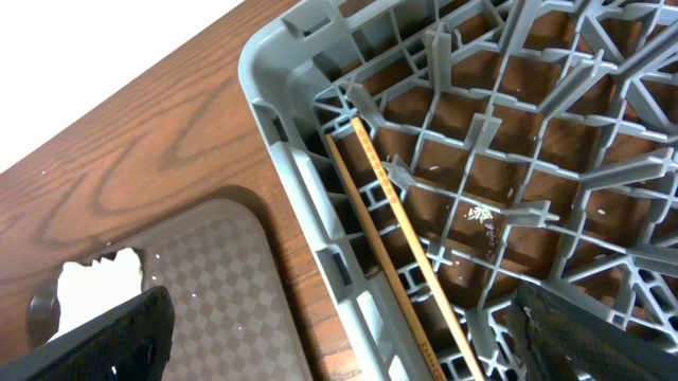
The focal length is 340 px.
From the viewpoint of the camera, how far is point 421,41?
0.262 metres

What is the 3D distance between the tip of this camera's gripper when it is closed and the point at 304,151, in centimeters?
14.7

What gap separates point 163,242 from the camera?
0.334m

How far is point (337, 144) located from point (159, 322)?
0.212m

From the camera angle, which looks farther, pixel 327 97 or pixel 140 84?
pixel 140 84

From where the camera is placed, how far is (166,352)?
0.303 feet

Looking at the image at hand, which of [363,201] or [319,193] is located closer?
[319,193]

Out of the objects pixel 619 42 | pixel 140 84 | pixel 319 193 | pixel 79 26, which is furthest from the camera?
pixel 140 84

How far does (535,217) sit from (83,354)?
176 mm

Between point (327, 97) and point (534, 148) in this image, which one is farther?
point (327, 97)

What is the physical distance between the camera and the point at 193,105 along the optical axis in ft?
1.121

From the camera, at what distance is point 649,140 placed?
22.2 cm

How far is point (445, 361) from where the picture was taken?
0.235m

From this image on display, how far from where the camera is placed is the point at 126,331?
7.3 centimetres

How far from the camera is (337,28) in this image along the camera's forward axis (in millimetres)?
223

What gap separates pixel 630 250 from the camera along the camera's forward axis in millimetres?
210

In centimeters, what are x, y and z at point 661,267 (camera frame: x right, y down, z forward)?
(19.0, 4.6, 19.9)

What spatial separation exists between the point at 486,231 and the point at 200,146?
0.873 ft

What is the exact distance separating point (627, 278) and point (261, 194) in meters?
0.271

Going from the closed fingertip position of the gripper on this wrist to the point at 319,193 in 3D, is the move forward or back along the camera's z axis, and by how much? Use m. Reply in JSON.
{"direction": "forward", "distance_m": 0.115}

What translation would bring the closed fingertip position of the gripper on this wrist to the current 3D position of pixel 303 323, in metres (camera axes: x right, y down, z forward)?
(-0.027, 0.078, 0.193)

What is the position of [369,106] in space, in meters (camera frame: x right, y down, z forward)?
(0.021, -0.053, 0.221)

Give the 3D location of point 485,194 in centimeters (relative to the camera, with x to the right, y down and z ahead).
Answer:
(11.0, 0.4, 25.1)

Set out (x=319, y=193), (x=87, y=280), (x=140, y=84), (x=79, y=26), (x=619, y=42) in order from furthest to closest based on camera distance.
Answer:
(x=140, y=84)
(x=87, y=280)
(x=79, y=26)
(x=619, y=42)
(x=319, y=193)

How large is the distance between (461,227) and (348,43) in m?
0.156

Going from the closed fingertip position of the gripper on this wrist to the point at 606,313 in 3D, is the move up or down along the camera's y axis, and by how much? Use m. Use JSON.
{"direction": "down", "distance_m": 0.040}

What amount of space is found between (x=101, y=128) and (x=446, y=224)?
0.375m
